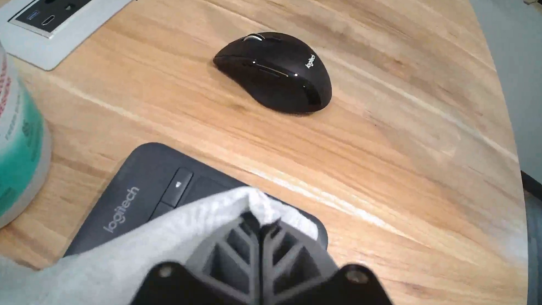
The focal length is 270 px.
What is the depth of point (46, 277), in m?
0.115
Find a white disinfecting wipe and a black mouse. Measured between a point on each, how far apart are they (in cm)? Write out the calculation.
White disinfecting wipe: pixel (82, 292), depth ≈ 11.3 cm
Black mouse: pixel (275, 72), depth ≈ 20.6 cm
Gap across the image ≈ 16.0 cm
Depth gap = 20.6 - 11.3 = 9.3 cm
Distance = sqrt(gap across the image^2 + depth gap^2) = sqrt(16.0^2 + 9.3^2) = 18.5 cm
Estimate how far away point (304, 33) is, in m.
0.299
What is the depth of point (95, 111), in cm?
18.9
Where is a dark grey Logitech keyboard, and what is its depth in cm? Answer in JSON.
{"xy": [136, 195], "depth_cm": 14.9}
